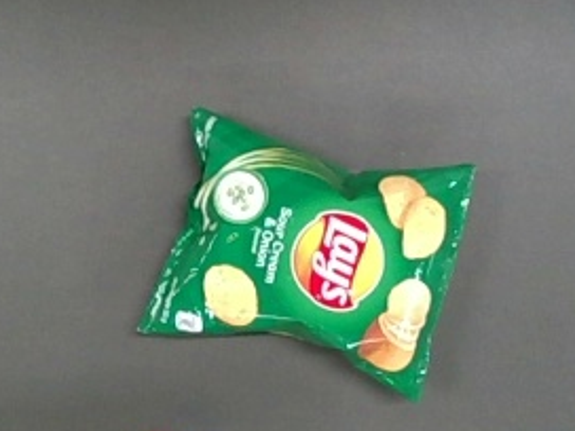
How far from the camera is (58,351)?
1.956ft

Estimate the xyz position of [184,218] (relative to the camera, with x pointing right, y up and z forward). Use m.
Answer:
(-0.071, -0.002, 0.578)

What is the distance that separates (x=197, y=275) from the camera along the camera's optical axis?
0.547m

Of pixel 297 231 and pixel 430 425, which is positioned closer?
pixel 297 231

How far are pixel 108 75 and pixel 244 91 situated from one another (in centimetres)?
9.4

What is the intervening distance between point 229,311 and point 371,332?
92mm

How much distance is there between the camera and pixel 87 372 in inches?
23.51

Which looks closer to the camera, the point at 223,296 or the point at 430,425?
the point at 223,296

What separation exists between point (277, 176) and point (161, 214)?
100mm

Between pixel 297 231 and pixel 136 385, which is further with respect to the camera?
pixel 136 385

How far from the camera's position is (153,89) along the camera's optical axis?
57.3 centimetres

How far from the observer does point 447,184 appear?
52.9 cm

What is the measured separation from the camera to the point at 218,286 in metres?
0.543

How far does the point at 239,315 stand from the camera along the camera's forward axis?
0.545m

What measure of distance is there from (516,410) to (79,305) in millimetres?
312

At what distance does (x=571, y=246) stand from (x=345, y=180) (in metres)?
0.165

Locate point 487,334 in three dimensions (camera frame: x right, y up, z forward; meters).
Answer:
(0.137, -0.082, 0.583)

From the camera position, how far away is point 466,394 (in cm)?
58.8

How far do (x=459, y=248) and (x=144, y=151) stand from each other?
8.87 inches

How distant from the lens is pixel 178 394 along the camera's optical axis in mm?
596

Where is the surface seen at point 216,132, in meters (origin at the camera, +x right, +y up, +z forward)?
(-0.046, 0.055, 0.545)
